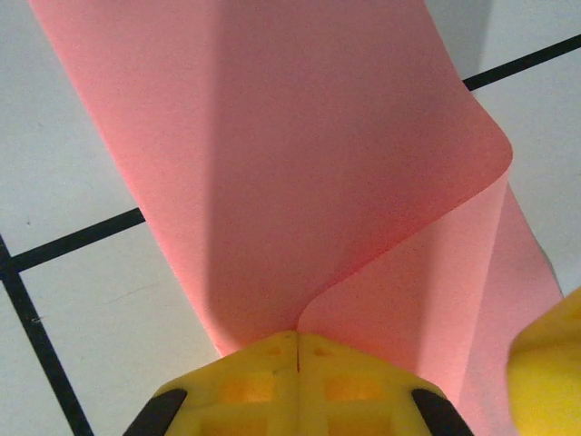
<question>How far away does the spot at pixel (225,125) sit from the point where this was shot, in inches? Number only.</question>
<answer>3.7</answer>
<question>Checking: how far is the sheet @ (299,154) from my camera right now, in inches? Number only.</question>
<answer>3.8</answer>
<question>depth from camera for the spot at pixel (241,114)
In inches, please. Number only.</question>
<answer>3.7</answer>
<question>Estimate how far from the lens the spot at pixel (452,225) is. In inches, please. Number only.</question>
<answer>4.1</answer>
